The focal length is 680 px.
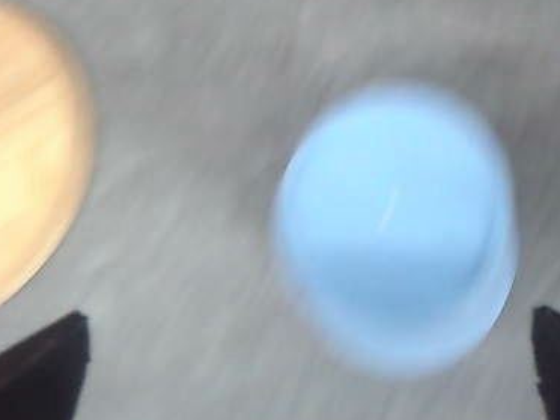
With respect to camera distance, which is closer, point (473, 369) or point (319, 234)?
point (319, 234)

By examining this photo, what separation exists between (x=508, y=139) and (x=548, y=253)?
4.7cm

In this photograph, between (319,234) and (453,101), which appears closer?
(319,234)

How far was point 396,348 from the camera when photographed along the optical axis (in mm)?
157

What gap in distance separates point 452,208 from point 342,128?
0.108 ft

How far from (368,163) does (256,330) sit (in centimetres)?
12.7

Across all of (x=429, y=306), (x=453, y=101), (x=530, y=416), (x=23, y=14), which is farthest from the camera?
(x=23, y=14)

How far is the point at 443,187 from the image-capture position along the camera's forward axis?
0.521 feet

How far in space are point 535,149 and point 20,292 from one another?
218 millimetres

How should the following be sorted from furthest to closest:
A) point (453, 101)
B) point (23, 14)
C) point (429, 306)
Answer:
point (23, 14) > point (453, 101) > point (429, 306)

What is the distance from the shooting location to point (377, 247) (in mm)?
160

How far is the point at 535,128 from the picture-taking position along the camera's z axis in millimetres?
262

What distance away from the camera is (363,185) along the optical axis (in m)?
0.16

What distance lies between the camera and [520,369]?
0.25m

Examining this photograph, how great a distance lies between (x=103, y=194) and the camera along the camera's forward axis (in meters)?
0.29

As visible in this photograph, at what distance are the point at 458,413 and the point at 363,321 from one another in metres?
0.12

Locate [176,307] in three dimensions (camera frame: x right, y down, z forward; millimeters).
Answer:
(-41, 39, 279)

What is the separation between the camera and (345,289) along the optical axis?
16.0 cm

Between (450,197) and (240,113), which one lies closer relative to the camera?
(450,197)

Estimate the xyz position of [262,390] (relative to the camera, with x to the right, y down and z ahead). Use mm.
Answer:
(-6, 69, 267)

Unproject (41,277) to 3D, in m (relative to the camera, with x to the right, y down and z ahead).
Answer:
(-0.099, 0.028, 0.292)

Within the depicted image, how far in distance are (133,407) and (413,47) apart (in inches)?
7.21

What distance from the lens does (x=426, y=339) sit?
156 millimetres
